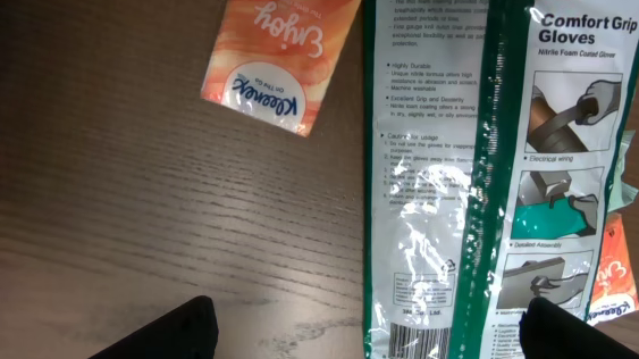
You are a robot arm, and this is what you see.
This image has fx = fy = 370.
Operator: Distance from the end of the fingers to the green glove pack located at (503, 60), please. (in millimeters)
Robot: 135 mm
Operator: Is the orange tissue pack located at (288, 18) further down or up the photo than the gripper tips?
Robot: up
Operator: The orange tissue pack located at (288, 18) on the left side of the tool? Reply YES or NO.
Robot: YES
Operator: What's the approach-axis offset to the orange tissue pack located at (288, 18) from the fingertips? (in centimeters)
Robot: 10.1 cm
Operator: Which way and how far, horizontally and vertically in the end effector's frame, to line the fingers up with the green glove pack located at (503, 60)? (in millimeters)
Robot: right by 64 mm, then up by 50 mm
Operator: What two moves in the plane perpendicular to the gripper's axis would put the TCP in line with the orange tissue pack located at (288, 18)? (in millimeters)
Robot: left by 32 mm, then up by 68 mm
